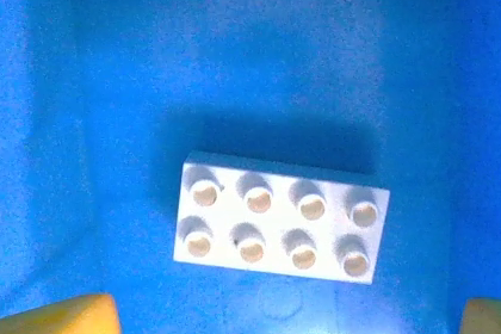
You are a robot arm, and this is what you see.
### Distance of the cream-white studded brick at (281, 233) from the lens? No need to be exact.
14 centimeters or so.

